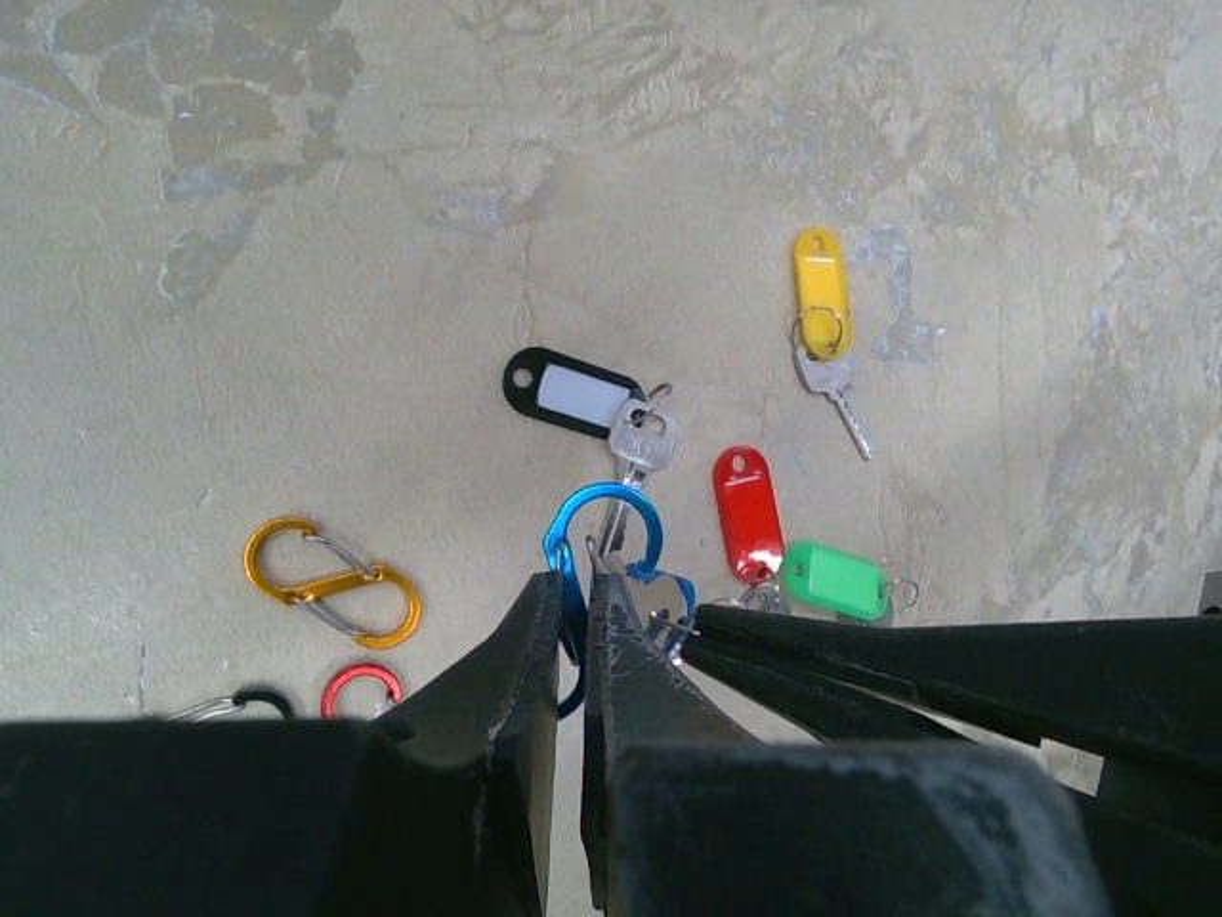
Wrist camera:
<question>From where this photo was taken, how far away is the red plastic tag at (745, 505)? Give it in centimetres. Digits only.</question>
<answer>26.1</answer>
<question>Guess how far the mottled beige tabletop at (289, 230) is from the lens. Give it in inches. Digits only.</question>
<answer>8.2</answer>
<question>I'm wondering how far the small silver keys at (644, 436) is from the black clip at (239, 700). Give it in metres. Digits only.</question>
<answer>0.141</answer>
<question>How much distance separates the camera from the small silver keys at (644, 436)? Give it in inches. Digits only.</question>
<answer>9.7</answer>
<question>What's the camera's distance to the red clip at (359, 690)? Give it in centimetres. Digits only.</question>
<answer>21.4</answer>
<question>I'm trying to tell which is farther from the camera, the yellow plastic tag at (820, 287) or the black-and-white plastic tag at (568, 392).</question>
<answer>yellow plastic tag</answer>
